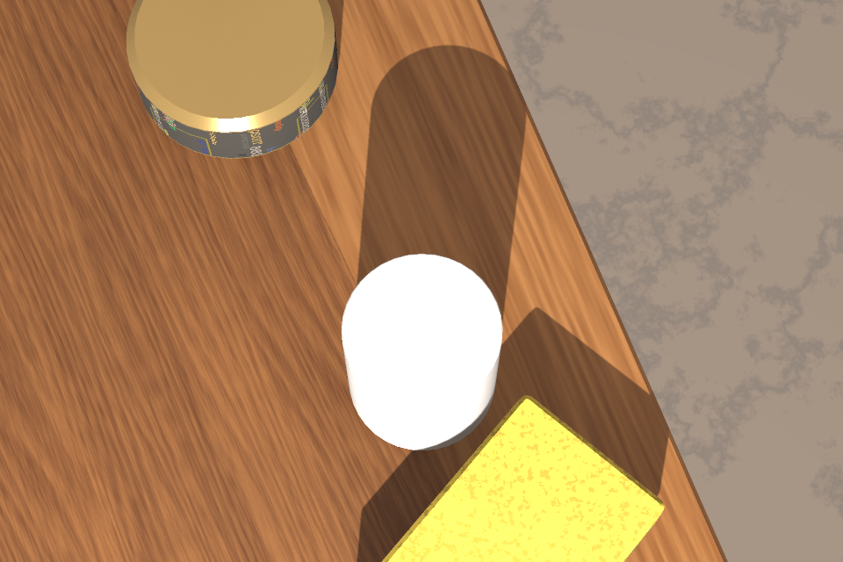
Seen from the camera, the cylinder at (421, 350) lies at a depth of 61.6 centimetres.
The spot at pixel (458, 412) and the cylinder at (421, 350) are 3.0 centimetres apart.
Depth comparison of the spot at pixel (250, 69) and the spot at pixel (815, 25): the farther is the spot at pixel (815, 25).
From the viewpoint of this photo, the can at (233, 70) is 68.8 centimetres away.
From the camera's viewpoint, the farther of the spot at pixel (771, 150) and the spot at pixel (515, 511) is the spot at pixel (771, 150).
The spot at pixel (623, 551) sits 63.1 centimetres from the camera.
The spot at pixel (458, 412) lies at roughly 63.0 centimetres from the camera.
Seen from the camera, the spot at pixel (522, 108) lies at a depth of 72.1 centimetres.
